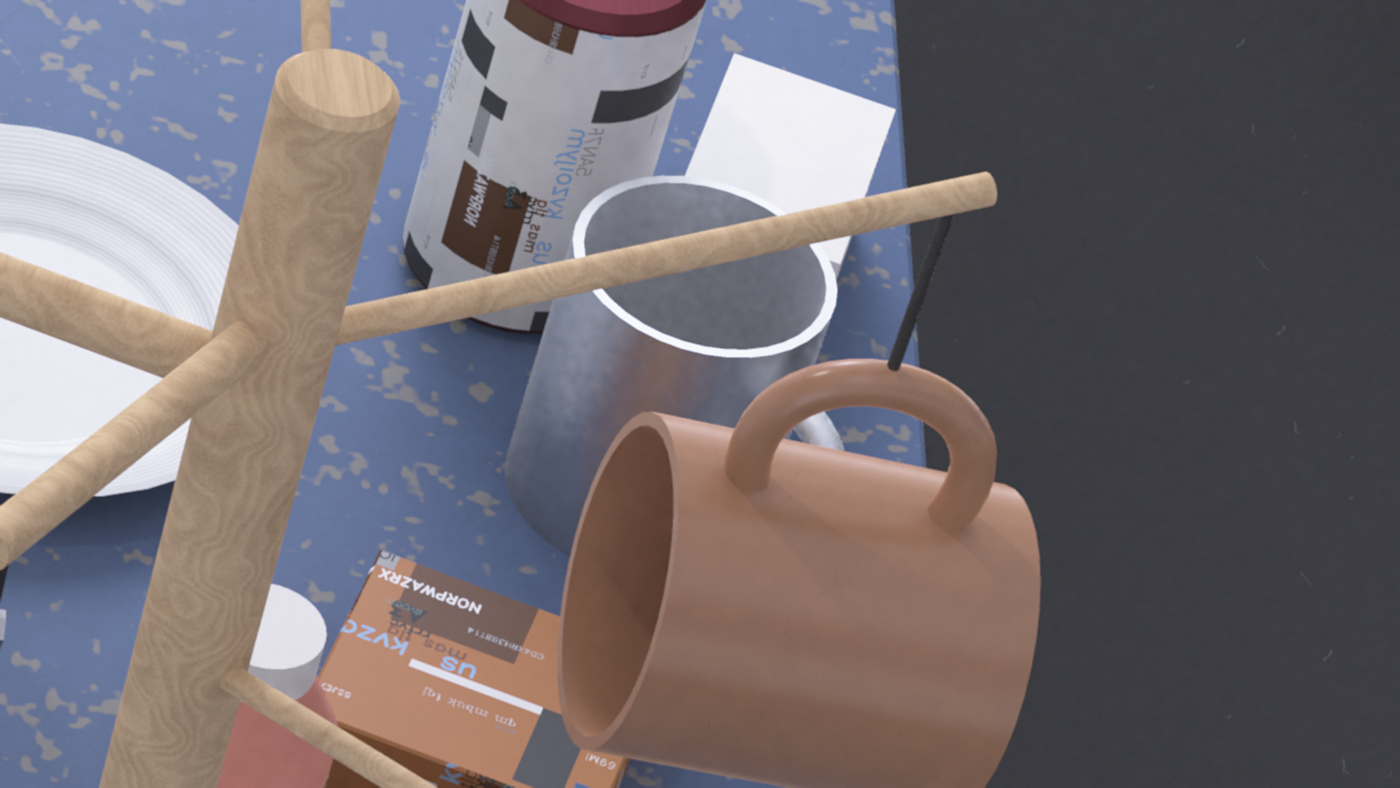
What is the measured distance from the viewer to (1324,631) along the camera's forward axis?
9.426ft

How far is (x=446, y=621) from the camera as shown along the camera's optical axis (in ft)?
4.982

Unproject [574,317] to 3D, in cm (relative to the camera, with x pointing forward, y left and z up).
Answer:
(155.6, 3.5, 2.1)

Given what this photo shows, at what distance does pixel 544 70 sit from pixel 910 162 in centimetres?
149.6

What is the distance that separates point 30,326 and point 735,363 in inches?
18.63

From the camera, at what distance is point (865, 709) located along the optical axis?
3.905 ft

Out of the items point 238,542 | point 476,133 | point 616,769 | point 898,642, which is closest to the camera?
point 238,542

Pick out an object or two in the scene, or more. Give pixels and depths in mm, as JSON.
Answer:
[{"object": "mug", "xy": [802, 595], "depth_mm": 1181}]

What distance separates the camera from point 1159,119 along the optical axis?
3.163 meters

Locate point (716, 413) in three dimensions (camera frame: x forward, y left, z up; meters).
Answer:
(1.552, -0.005, -0.005)

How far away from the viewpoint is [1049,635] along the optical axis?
2.820 meters

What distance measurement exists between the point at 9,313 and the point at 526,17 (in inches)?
20.22

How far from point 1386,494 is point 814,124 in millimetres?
1326

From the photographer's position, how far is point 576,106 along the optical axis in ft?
5.243

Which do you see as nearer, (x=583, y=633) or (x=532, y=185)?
(x=583, y=633)

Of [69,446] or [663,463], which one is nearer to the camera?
[663,463]

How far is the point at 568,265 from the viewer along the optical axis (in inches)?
43.60

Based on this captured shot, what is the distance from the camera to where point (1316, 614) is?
288.1 cm
